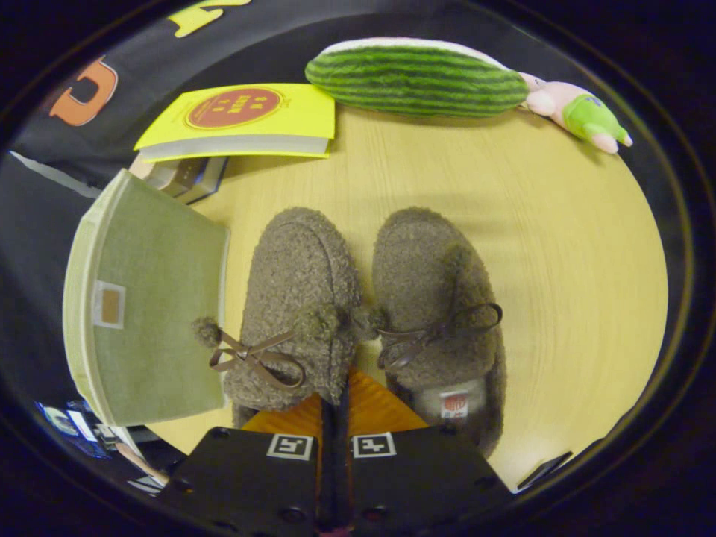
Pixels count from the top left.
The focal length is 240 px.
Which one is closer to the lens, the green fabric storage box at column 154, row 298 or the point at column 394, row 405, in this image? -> The point at column 394, row 405 is in front.
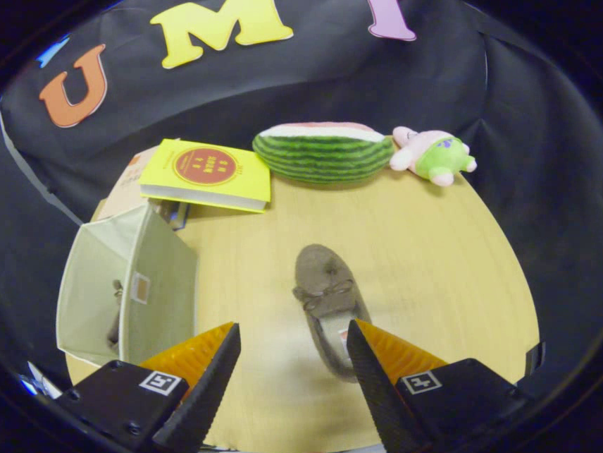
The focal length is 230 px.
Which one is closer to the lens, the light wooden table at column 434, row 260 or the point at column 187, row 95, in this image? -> The light wooden table at column 434, row 260 is in front.
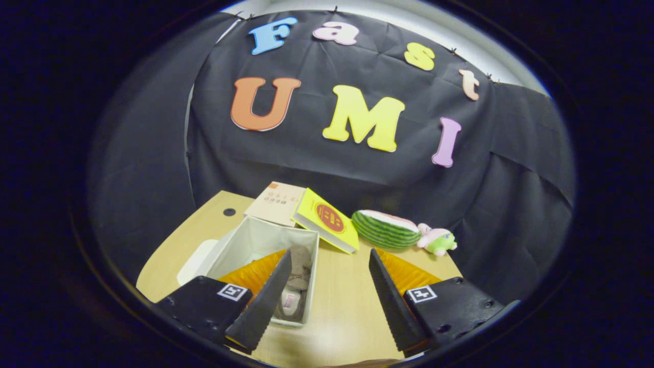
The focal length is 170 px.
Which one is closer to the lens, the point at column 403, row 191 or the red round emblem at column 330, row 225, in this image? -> The red round emblem at column 330, row 225 is in front.
